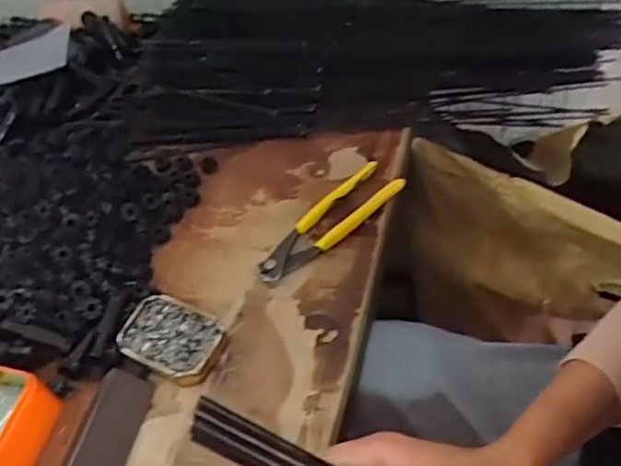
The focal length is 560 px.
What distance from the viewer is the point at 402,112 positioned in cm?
62.3

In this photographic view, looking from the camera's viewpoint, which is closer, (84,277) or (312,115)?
(84,277)

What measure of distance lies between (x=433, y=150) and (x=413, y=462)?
1.225 ft

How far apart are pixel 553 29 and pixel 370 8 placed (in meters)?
0.194

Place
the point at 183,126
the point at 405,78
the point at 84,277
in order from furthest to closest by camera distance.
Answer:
the point at 183,126 → the point at 405,78 → the point at 84,277

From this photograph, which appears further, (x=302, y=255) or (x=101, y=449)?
(x=302, y=255)

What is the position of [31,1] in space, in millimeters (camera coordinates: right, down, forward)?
(-421, -350, 850)

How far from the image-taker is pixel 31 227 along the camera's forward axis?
53.6 centimetres

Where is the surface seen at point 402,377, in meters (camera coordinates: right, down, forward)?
(0.081, 0.127, 0.495)

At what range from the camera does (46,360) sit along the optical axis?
1.577ft

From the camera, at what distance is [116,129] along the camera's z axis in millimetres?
651

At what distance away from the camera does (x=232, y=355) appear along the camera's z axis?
482mm

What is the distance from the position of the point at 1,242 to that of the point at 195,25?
0.368 m

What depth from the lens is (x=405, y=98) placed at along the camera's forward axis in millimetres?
606

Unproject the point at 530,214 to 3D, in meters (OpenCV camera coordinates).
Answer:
(0.233, -0.020, 0.598)

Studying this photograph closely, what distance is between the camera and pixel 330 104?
0.616 metres

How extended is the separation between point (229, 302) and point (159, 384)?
0.313 feet

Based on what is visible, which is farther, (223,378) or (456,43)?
(456,43)

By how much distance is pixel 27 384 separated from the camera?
451 mm

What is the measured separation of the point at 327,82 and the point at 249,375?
1.075ft

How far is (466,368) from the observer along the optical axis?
49.9 centimetres

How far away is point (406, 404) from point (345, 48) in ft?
1.273

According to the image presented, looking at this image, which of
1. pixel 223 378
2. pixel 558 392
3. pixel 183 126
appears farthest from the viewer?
pixel 183 126
